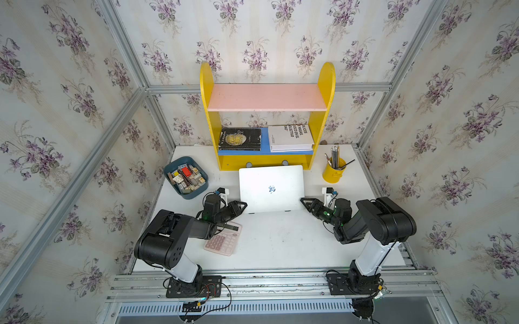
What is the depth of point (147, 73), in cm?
92.0
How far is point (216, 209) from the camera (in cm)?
76.0
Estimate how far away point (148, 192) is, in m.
1.02
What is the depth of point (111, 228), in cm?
76.0
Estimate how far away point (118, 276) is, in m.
0.78
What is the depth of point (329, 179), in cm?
106.3
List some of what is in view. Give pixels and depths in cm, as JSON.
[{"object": "teal bin of blocks", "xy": [186, 175], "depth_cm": 104.3}, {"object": "black book gold emblem", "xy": [230, 139], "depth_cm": 104.2}, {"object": "yellow pencil cup", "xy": [331, 175], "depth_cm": 100.1}, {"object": "aluminium mounting rail", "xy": [146, 295], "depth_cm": 72.6}, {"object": "yellow pink blue shelf", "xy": [219, 98], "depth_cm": 85.5}, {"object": "white paperback book", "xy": [280, 138], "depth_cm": 101.1}]
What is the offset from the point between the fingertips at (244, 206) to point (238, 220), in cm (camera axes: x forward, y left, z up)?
0.1, 2.9, -6.6
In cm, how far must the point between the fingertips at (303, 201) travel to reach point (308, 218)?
8.1
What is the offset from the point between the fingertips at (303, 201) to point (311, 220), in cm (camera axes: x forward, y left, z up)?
-1.5, -3.6, -8.3
